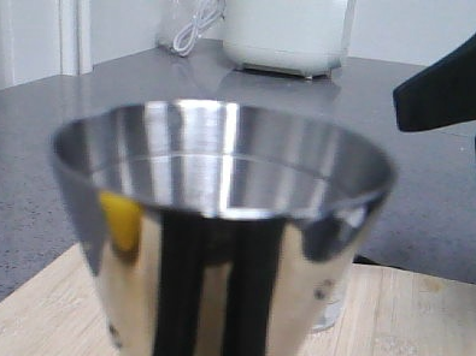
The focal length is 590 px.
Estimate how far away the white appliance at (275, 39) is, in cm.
95.6
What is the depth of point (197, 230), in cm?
6.3
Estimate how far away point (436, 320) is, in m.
0.308
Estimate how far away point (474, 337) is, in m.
0.297
